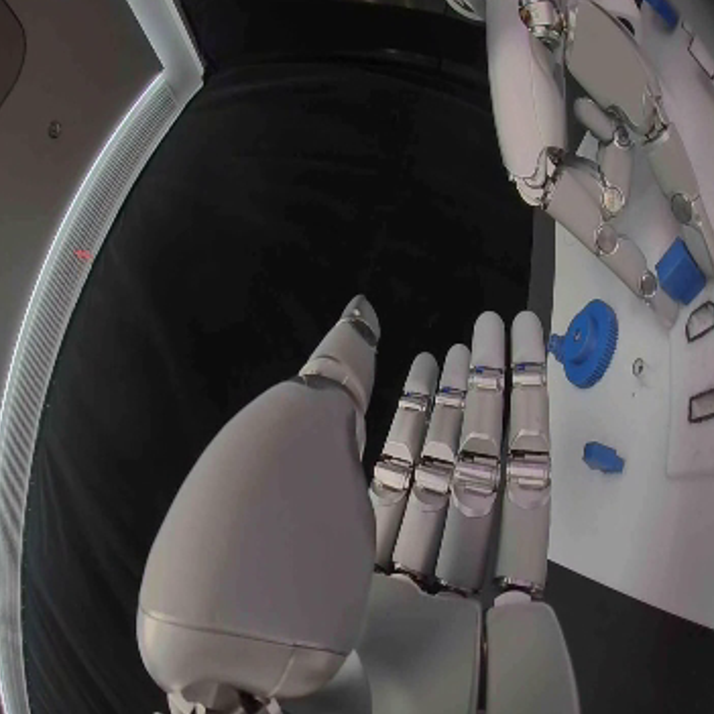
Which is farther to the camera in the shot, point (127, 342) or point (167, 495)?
point (127, 342)

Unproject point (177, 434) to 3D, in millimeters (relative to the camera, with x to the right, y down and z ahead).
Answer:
(-486, 156, 639)

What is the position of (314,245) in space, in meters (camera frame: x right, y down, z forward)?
(-0.116, -0.254, 0.758)

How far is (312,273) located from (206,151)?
27.14 inches

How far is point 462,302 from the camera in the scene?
27.81 inches

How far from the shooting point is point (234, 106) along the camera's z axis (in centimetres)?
95.3

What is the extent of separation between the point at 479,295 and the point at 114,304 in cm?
119.7

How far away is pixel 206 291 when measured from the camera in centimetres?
74.3

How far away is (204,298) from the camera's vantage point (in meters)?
0.739

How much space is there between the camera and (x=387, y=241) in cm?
75.2

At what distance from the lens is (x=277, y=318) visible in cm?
71.0

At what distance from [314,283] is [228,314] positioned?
0.248 meters

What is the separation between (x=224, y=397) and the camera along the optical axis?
0.662 metres

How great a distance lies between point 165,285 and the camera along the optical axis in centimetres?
76.2

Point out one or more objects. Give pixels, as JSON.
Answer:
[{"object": "gear", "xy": [584, 342]}]

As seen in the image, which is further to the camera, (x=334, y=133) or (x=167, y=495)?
(x=334, y=133)

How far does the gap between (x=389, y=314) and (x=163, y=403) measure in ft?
2.151
